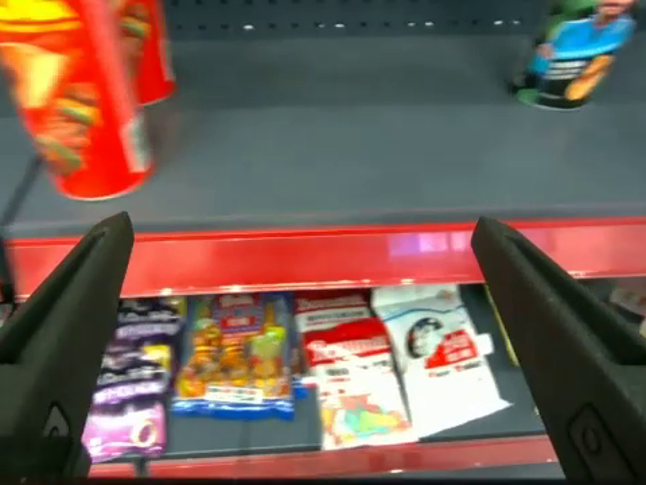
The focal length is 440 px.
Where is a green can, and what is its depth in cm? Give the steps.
Pixel: (583, 38)
Opposite edges: (542, 31), (610, 67)
Size in pixels = √((610 − 542)² + (67 − 31)²) = 77 px
Real size ≈ 6.0 cm
Distance from the camera = focal length × real size ÷ size in pixels = 440 × 6.0 ÷ 77 = 34.3 cm
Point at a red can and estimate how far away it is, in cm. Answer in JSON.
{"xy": [50, 38], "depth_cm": 21.9}
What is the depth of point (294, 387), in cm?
62.8
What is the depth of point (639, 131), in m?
0.350
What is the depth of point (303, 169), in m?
0.313
